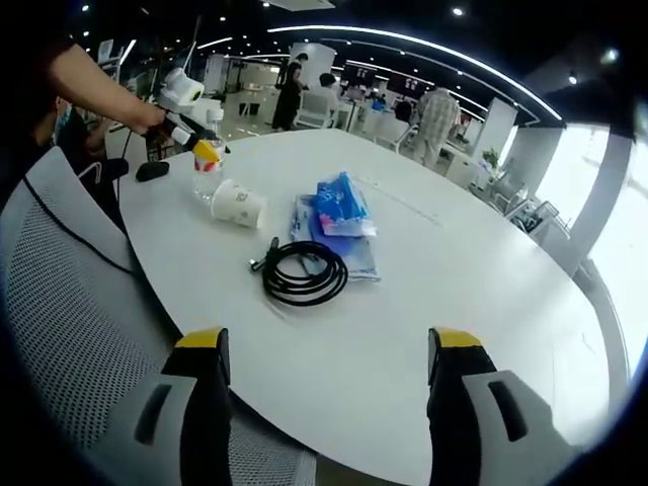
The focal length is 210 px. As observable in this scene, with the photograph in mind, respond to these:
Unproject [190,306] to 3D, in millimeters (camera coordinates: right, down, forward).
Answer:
(-164, 81, 210)

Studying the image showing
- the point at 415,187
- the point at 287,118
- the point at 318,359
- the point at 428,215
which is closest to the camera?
the point at 318,359

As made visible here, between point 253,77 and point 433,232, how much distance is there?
6.28 meters

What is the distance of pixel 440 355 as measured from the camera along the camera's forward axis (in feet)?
0.26

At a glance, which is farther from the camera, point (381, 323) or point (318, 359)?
point (381, 323)

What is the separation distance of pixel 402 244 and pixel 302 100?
3.06m

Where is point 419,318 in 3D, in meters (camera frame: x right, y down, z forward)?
(0.135, 0.116, 0.276)

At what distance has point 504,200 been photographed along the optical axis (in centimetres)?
186.4

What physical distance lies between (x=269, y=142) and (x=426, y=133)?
2301 mm

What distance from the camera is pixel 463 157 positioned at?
2.43 meters

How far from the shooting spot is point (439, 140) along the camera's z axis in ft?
7.21

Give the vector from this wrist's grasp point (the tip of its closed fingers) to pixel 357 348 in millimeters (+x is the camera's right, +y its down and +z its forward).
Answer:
(25, 74, 98)

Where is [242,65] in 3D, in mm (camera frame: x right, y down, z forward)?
(-2345, -4802, 4080)

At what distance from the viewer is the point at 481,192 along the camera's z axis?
86.67 inches

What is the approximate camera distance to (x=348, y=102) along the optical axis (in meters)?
3.14

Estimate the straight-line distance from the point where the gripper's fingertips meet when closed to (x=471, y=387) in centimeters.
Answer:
8.7

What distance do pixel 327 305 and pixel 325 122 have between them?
300.5 cm

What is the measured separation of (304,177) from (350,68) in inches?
140.08

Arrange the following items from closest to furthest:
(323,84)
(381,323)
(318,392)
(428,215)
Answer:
(318,392), (381,323), (428,215), (323,84)

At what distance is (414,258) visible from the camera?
15.05 inches

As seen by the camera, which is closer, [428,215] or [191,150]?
[191,150]

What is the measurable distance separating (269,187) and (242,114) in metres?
4.98

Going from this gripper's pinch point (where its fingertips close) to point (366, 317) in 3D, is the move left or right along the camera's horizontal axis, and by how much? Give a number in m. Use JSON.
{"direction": "right", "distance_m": 0.039}

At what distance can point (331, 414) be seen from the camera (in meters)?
0.16

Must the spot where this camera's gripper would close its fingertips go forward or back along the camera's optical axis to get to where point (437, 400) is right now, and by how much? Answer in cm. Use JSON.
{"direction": "back", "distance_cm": 6.6}

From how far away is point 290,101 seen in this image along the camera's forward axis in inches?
116.27
